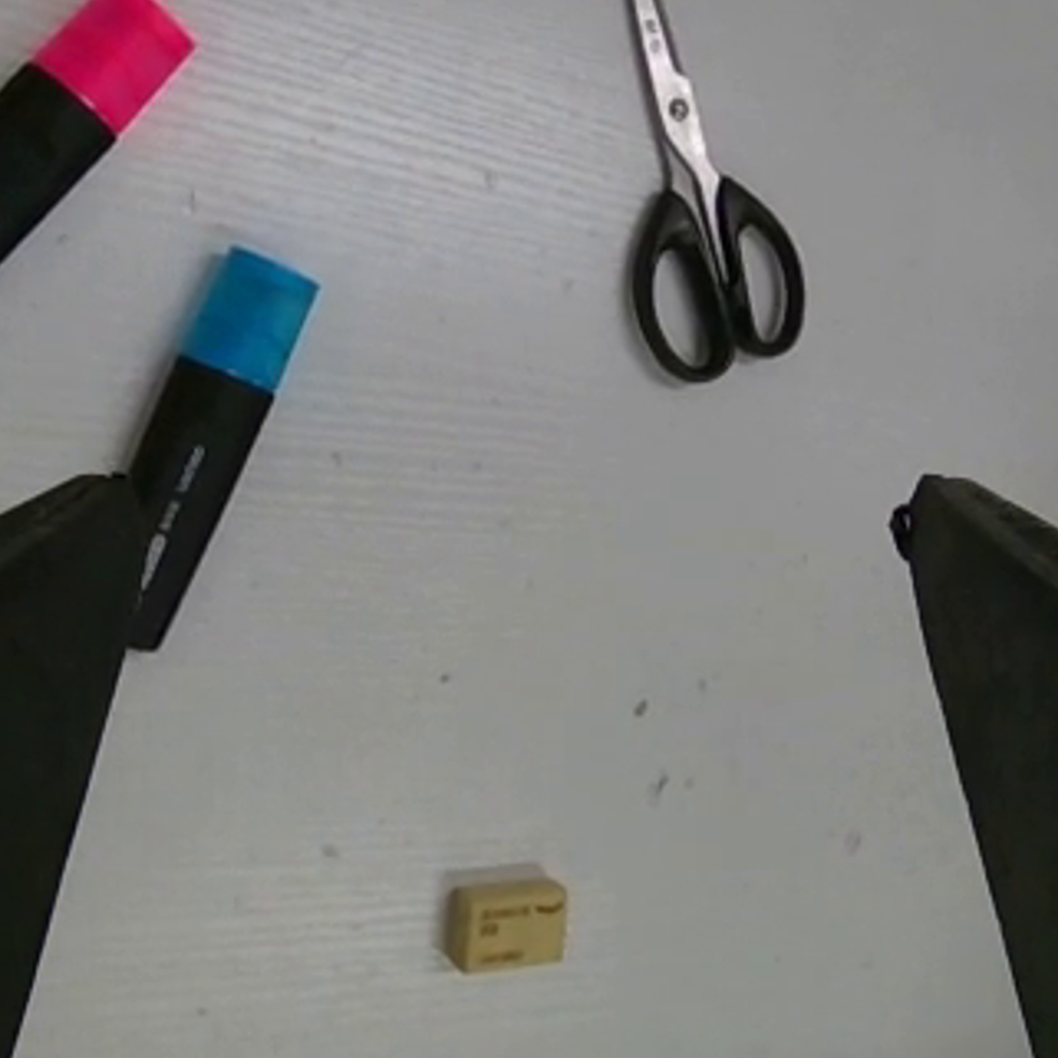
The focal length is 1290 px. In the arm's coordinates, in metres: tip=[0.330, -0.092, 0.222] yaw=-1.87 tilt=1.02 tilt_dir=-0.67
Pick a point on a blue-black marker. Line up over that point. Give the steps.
Blue-black marker: pixel (229, 367)
Spot straight below the gripper: (152, 453)
Offset right in the image: about 0.018 m
Offset up in the image: about 0.021 m
Image right, in the arm's axes = (cos(yaw), sin(yaw)) = (cos(-1.87), sin(-1.87)) = (-0.295, -0.956)
Image up, in the arm's axes = (-sin(yaw), cos(yaw)) = (0.956, -0.295)
Move = offset right * image right + offset up * image up = 0.018 * (-0.295, -0.956) + 0.021 * (0.956, -0.295) = (0.015, -0.023) m
Goal = tip + move = (0.330, -0.092) + (0.015, -0.023) = (0.345, -0.115) m
Length of the move = sqrt(0.015^2 + (-0.023)^2) = 0.027 m
Lined up before moving (within 0.02 m)? 0.027 >= 0.02, so no
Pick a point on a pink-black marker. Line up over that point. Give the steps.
Pink-black marker: pixel (97, 70)
Spot straight below the gripper: (152, 453)
Offset right in the image: about -0.015 m
Offset up in the image: about 0.093 m
Image right, in the arm's axes = (cos(yaw), sin(yaw)) = (cos(-1.87), sin(-1.87)) = (-0.295, -0.956)
Image up, in the arm's axes = (-sin(yaw), cos(yaw)) = (0.956, -0.295)
Move = offset right * image right + offset up * image up = -0.015 * (-0.295, -0.956) + 0.093 * (0.956, -0.295) = (0.093, -0.013) m
Goal = tip + move = (0.330, -0.092) + (0.093, -0.013) = (0.423, -0.105) m
Length of the move = sqrt(0.093^2 + (-0.013)^2) = 0.094 m
Lined up before moving (within 0.02 m)? 0.094 >= 0.02, so no
